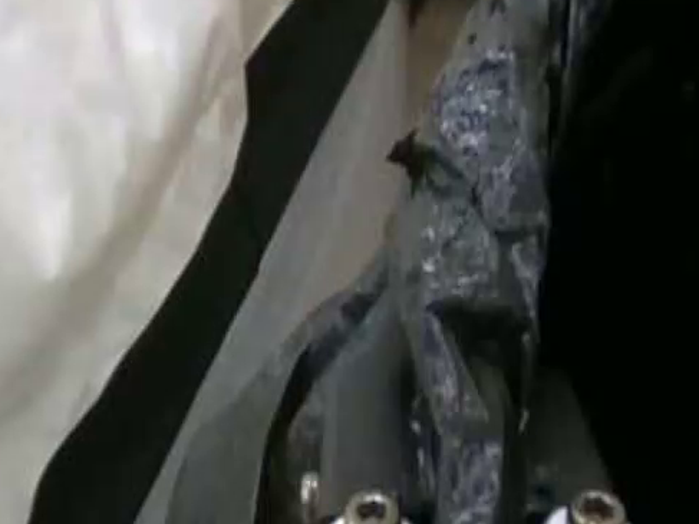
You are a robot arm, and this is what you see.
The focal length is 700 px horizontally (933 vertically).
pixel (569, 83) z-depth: 13.6 cm
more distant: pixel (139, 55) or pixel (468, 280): pixel (139, 55)
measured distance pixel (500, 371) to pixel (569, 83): 5.3 cm
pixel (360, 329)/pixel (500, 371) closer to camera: pixel (500, 371)
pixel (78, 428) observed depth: 36.8 cm
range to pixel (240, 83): 41.9 cm
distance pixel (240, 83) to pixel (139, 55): 9.7 cm
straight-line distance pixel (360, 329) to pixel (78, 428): 28.9 cm
